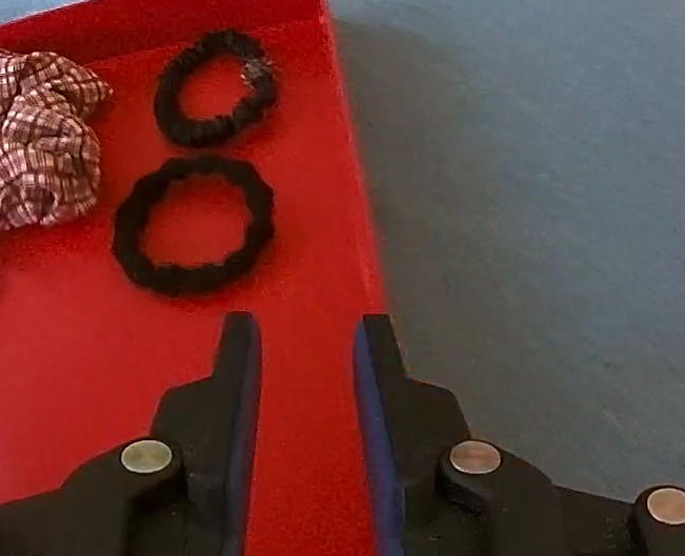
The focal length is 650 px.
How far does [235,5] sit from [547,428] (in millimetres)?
203

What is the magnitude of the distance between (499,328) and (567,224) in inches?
1.76

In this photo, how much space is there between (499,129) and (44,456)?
19.7cm

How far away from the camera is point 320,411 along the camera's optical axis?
19.2 cm

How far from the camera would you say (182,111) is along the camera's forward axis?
244 millimetres

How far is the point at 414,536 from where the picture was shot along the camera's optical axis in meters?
0.076

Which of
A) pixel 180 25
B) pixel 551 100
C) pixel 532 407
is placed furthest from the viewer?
pixel 180 25

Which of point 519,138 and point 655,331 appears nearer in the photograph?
point 655,331

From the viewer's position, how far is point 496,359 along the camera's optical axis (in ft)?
0.640

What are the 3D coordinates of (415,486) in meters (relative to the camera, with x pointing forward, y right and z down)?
(0.081, 0.009, 0.027)

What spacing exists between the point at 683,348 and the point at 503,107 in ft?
0.368

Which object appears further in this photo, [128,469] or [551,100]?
[551,100]

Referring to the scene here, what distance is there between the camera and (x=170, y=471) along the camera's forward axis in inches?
3.12

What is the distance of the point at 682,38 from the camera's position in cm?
23.8

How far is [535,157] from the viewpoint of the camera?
0.224 meters

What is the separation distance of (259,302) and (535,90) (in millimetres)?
132

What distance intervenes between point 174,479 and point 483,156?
179 millimetres

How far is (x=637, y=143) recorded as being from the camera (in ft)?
0.720

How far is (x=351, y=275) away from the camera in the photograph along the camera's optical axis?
211 millimetres

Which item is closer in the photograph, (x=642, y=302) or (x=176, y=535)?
(x=176, y=535)

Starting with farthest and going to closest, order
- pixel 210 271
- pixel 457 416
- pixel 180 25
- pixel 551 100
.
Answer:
pixel 180 25, pixel 551 100, pixel 210 271, pixel 457 416

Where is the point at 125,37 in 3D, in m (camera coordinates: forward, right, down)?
(0.256, -0.095, -0.103)

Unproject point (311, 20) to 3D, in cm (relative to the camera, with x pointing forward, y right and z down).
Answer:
(26.0, -1.2, -11.0)
